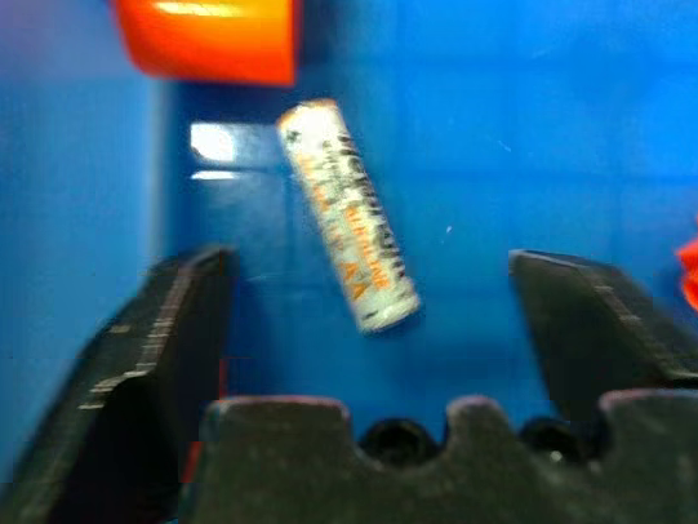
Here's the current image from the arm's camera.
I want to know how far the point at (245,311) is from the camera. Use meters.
0.111m
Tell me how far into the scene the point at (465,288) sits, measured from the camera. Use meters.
0.115m
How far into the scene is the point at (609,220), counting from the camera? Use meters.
0.120m
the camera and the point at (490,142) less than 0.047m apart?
no
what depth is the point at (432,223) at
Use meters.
0.115m
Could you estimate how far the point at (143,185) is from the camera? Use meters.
0.108m
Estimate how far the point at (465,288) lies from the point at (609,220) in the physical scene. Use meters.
0.039m
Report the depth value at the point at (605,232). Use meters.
0.120m
